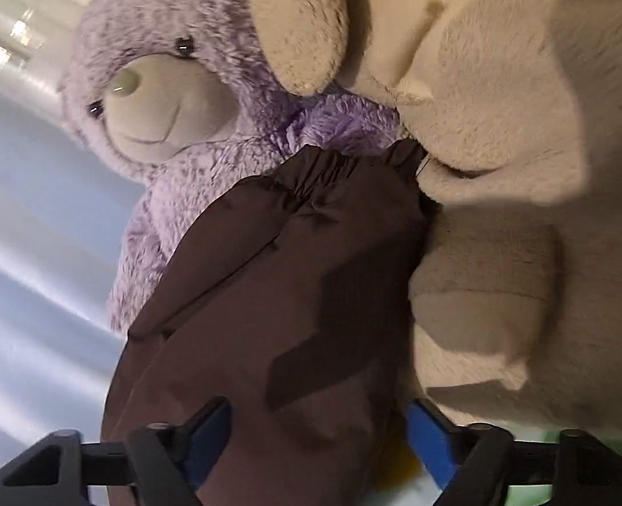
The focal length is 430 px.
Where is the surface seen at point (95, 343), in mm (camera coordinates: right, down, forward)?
(-252, 99, 441)

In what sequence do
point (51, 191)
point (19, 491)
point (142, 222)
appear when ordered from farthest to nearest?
point (51, 191)
point (142, 222)
point (19, 491)

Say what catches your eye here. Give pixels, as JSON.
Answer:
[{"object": "lilac plush bear", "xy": [174, 88]}, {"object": "beige plush toy", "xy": [570, 175]}]

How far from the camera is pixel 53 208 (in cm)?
45.7

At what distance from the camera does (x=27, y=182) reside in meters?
0.448

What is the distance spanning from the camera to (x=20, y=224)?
433 millimetres

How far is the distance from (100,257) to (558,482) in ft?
1.670

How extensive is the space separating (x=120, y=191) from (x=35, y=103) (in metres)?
0.179

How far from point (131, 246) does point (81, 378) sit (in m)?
0.232

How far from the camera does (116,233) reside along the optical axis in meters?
0.486

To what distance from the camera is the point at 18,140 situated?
452mm

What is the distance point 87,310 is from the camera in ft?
1.466

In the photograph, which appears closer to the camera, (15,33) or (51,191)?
(15,33)

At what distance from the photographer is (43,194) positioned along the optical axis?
45.5 cm

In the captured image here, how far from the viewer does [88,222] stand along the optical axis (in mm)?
474

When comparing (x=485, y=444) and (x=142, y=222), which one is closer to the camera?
(x=485, y=444)

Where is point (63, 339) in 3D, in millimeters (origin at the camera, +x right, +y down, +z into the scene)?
(-288, 92, 427)

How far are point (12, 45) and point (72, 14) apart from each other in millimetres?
99
